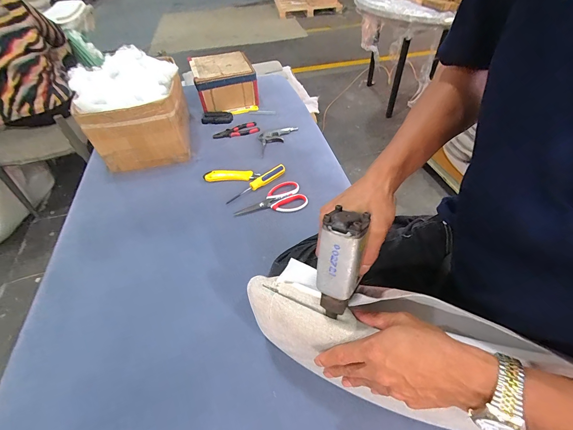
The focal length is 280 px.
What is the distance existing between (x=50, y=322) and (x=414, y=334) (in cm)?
64.5

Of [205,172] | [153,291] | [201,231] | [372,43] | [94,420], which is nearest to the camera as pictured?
[94,420]

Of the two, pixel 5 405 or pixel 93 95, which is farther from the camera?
pixel 93 95

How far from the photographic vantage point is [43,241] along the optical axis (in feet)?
5.506

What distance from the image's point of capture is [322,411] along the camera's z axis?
43.3cm

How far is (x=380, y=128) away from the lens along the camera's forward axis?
2235 mm

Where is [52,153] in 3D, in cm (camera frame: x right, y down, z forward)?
(-129.7, -34.2, 154.5)

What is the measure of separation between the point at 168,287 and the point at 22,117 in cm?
168.9

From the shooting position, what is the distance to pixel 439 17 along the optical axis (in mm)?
1667

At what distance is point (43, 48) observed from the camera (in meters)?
1.552

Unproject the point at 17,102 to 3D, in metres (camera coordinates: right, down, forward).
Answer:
(-1.432, -0.597, 1.480)

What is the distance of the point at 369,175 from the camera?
339 mm

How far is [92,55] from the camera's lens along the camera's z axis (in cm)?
207.6

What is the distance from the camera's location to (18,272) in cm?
151.0

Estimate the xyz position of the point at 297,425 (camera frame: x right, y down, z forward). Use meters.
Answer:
(0.017, 0.320, 0.423)

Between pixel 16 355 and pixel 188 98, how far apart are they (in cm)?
91.0

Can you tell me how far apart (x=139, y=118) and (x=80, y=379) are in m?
0.592

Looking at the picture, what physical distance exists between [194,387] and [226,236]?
0.314m

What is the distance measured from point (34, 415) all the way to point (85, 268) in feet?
0.890

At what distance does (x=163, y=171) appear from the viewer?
0.825 m

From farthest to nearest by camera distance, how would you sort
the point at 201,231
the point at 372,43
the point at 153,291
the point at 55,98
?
the point at 372,43 → the point at 55,98 → the point at 201,231 → the point at 153,291

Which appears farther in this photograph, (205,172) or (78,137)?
(78,137)

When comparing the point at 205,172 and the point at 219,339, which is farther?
the point at 205,172
